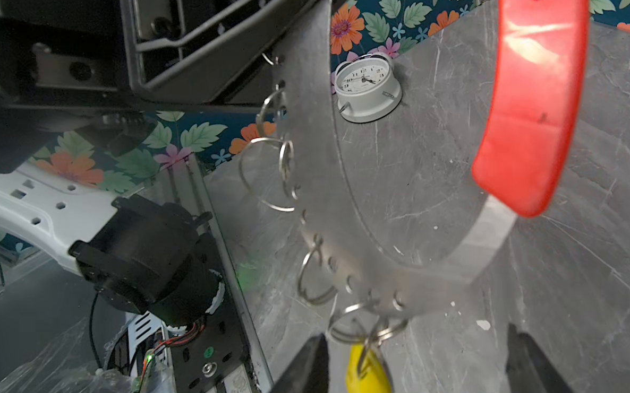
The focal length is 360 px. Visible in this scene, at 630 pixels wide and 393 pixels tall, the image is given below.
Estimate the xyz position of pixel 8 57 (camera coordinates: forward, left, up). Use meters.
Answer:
(0.124, 0.082, 0.038)

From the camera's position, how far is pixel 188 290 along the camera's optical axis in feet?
1.46

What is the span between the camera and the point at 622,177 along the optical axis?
0.34 metres

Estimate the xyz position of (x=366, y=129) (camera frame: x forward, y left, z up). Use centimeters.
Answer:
(58.7, -8.8, 10.5)

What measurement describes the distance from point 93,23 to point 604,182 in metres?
0.46

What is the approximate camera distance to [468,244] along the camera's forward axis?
0.07m

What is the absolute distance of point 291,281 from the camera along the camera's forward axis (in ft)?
1.53

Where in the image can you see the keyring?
(287,163)

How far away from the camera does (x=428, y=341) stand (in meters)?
0.35

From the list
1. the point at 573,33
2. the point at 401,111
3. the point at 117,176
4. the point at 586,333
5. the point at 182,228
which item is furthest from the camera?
the point at 117,176

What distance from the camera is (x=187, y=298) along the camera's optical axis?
1.466ft

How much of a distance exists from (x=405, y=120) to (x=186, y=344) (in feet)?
1.29

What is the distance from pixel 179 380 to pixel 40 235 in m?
0.18

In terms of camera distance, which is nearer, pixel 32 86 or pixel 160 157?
pixel 32 86

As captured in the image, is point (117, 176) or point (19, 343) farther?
point (117, 176)

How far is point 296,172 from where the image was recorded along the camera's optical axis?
0.11 metres

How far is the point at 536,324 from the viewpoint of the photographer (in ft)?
1.01

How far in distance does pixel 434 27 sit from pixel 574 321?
0.69 metres
